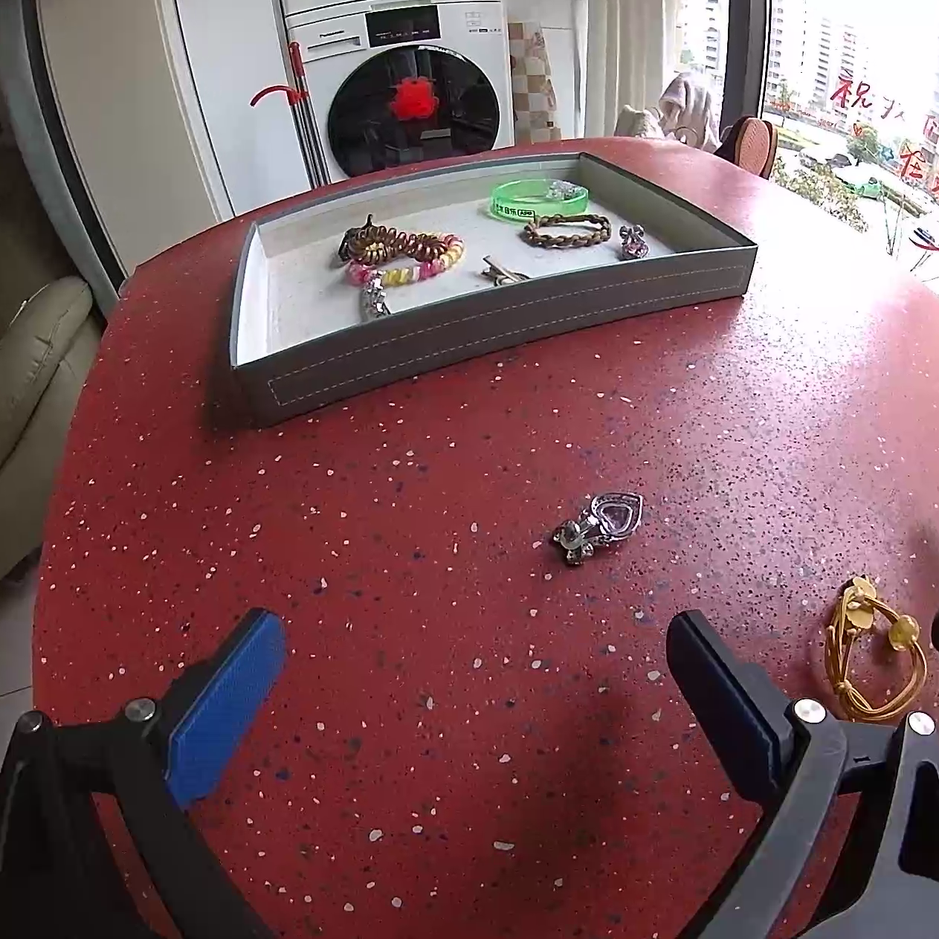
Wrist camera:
Checking: how far is the red table at x=730, y=418 from my camera right now? A rough figure will do.
=> 18 centimeters
What's the z-distance of the silver heart pendant at x=597, y=527 from the camera? A rough figure will do.
=> 15 centimeters
Am I right that the silver heart pendant at x=597, y=527 is wider than 3 centimeters?
=> no
